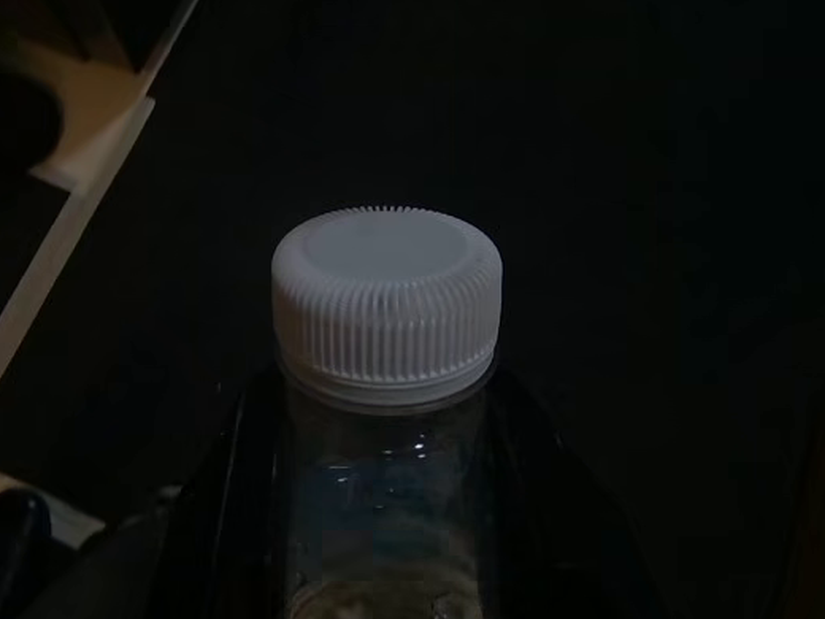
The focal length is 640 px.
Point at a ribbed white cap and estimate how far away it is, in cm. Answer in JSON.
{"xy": [386, 302], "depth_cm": 6.7}
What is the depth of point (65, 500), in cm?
53.0
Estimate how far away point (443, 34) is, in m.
0.60
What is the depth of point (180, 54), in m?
0.58
